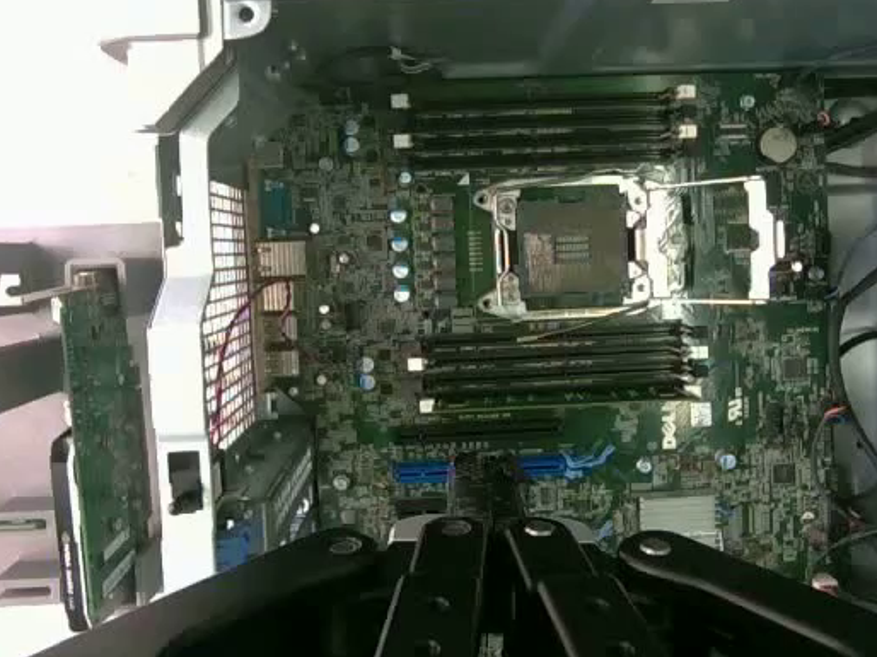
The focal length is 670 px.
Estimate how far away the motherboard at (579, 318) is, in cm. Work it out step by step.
Real span ≈ 30.3 cm
Edge pixels: (259, 308), (825, 327)
Span in pixels = sqrt((825 - 259)^2 + (327 - 308)^2) = 566 px
Distance from the camera = focal length * real span / span in pixels = 670 * 30.3 / 566 = 35.9 cm
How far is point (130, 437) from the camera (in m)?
0.340
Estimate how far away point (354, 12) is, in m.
0.224
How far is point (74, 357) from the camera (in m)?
0.293
